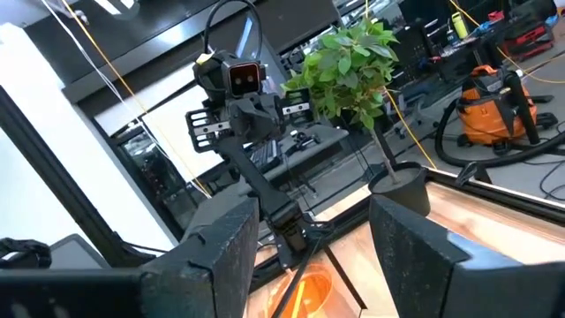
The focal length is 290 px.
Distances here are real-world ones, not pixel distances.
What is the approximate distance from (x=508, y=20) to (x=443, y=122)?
3.452 feet

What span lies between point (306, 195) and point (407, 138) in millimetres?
1413

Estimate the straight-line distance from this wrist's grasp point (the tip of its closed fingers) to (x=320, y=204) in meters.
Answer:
3.18

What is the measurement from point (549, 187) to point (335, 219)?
1.73 metres

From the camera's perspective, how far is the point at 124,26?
328.6cm

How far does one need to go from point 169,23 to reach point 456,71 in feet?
11.40

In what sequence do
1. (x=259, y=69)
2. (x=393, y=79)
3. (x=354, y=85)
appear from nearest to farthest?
(x=259, y=69), (x=354, y=85), (x=393, y=79)

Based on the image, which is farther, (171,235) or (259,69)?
(171,235)

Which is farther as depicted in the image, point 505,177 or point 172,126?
point 172,126

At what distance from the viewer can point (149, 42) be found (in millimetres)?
3335

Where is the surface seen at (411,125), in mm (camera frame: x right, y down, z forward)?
(1532, -408, 3570)

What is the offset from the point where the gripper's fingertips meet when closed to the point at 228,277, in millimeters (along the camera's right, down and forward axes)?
(-25, 10, -41)

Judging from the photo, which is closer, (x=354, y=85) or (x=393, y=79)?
(x=354, y=85)

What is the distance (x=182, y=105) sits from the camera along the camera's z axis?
3.45 m

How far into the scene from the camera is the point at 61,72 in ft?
10.80

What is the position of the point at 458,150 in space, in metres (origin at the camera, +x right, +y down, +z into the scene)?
(1.589, -0.074, 2.671)

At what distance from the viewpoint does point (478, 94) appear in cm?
229.6

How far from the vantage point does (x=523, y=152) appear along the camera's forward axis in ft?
6.90

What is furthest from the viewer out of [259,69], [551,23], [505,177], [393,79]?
[551,23]

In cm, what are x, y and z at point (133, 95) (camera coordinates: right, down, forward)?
(-186.9, -75.4, 342.3)

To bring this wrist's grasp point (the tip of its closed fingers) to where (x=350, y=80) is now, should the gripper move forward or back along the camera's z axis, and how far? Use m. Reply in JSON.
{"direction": "forward", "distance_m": 0.404}

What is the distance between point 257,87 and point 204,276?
1.292 feet

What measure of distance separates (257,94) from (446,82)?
12.473ft

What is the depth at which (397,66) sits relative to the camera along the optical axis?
7.840 feet

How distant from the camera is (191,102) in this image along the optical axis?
345.8cm

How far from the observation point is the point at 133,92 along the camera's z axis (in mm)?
3419

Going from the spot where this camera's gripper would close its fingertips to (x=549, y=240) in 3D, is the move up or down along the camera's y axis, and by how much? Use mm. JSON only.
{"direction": "down", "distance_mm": 102}
